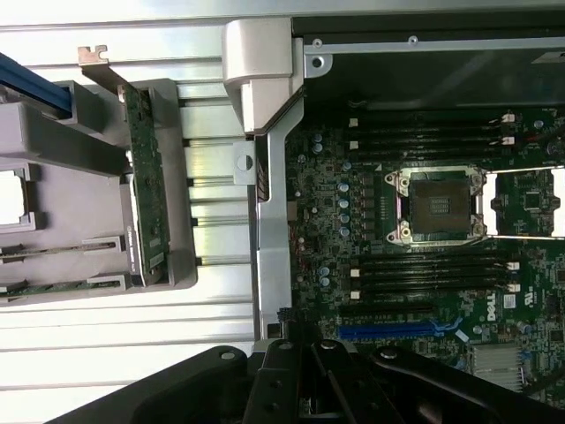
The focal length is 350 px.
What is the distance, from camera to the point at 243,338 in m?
0.349

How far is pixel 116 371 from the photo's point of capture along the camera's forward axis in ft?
1.149

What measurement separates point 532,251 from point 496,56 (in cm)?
20.8

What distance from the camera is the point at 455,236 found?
330 millimetres

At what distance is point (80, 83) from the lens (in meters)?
0.341

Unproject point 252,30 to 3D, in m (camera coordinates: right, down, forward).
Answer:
(-0.015, -0.095, 0.177)

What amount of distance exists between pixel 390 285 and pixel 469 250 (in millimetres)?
83

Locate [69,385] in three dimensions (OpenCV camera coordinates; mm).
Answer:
(-217, 173, 351)

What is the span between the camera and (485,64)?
0.229 metres

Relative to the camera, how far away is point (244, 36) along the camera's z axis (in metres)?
0.178

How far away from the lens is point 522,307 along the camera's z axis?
335 millimetres

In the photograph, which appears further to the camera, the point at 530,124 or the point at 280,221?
the point at 530,124

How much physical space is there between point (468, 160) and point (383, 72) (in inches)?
6.32

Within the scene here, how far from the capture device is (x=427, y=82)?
0.260 m

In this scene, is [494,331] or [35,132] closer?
[35,132]

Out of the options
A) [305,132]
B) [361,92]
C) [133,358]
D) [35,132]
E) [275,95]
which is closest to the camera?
[275,95]

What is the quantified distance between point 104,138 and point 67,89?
5.2 cm

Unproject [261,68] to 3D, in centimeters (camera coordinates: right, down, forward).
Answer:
(-1.0, -7.6, 17.8)

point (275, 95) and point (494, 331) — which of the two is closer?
point (275, 95)

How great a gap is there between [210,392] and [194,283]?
0.863ft

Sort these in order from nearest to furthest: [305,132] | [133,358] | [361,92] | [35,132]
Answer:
[35,132] < [361,92] < [305,132] < [133,358]

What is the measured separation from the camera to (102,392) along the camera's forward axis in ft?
1.152

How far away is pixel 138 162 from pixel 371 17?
0.630 feet
